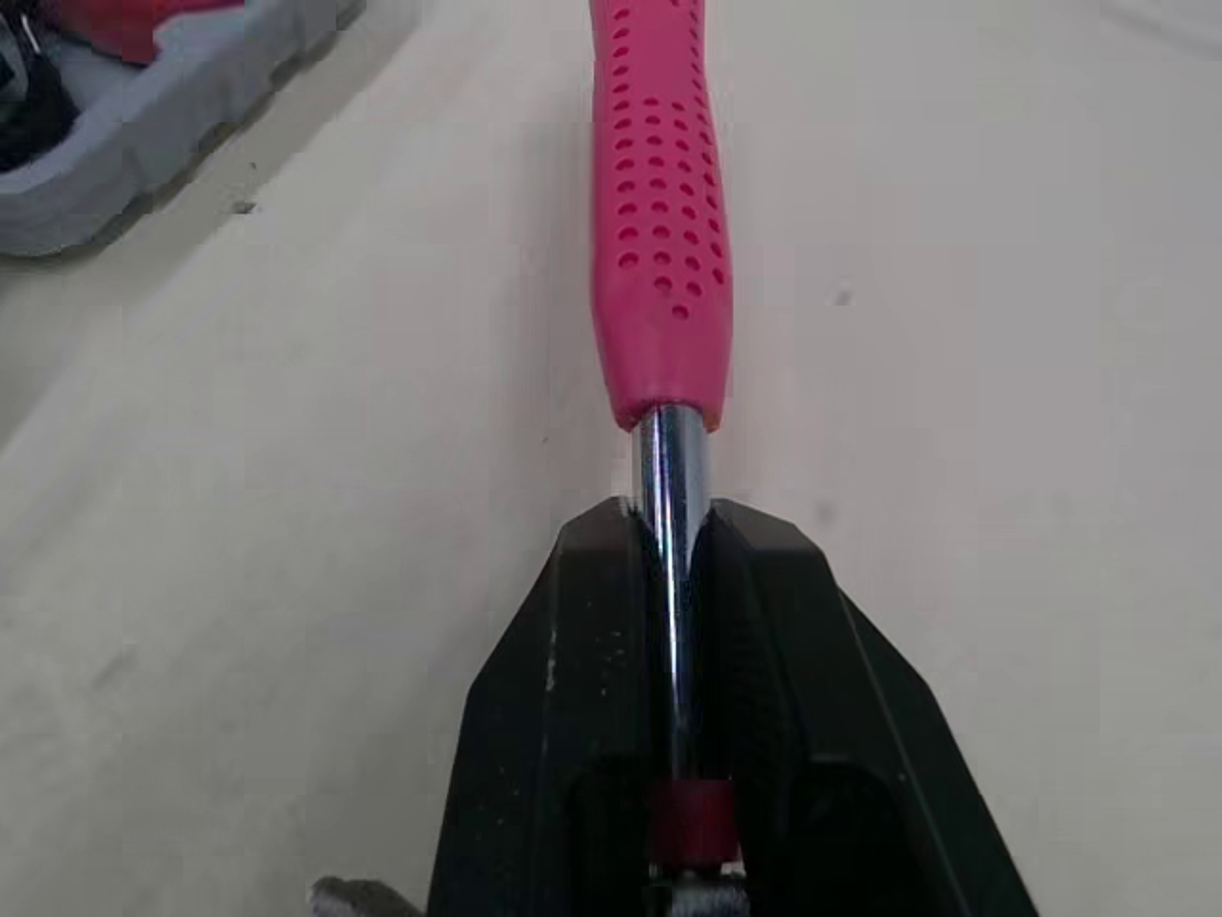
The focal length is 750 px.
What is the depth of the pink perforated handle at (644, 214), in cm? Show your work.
Real size ~ 1.9 cm
Opposite edges: (594, 215), (722, 214)
Size in pixels = sqrt((722 - 594)**2 + (215 - 214)**2) = 128 px
Depth = focal length * real size / size in pixels = 750 * 1.9 / 128 = 11.1 cm
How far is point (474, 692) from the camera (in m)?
0.063
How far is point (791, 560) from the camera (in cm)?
7.3
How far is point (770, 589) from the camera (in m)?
0.069
